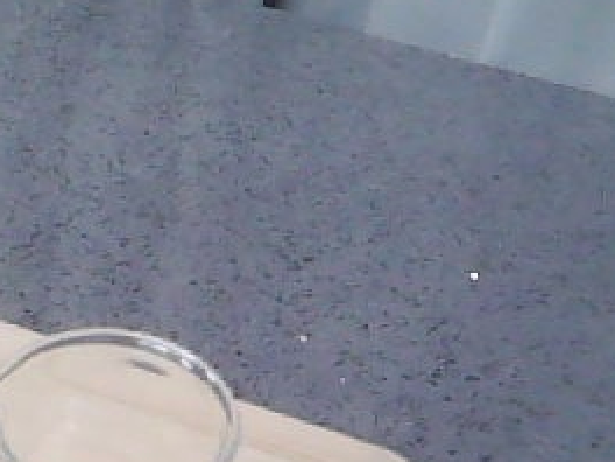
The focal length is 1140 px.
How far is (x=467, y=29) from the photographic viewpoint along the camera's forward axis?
1.961 feet

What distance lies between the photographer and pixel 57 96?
1.569 feet

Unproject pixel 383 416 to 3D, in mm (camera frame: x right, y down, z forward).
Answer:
(23, 57, 350)

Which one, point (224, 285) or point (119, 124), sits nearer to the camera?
point (224, 285)

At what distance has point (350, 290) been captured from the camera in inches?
15.84

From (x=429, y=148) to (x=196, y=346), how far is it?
18.2 cm

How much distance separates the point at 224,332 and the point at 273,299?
0.027 metres

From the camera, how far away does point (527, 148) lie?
52.0 centimetres

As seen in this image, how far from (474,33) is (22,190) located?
27.5 centimetres

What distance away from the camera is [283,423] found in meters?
0.311

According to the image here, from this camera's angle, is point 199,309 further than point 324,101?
No

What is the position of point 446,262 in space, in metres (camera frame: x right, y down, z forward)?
(0.050, 0.012, 0.429)

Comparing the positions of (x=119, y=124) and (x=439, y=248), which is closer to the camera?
(x=439, y=248)

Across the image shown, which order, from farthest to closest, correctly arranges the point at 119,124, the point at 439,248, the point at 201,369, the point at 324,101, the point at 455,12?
the point at 455,12, the point at 324,101, the point at 119,124, the point at 439,248, the point at 201,369

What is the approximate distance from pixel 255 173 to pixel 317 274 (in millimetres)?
69

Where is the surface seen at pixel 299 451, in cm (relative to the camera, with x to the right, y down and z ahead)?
(-0.2, 5.9, 30.2)

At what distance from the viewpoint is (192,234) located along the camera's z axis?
1.353 ft

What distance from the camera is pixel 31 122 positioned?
45.7 centimetres

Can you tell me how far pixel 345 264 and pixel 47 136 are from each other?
13.2cm

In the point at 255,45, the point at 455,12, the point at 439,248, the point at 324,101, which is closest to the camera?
the point at 439,248

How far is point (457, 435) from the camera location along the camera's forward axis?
1.147 feet

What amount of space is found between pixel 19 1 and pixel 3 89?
0.303 feet

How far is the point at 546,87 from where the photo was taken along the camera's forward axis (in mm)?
577
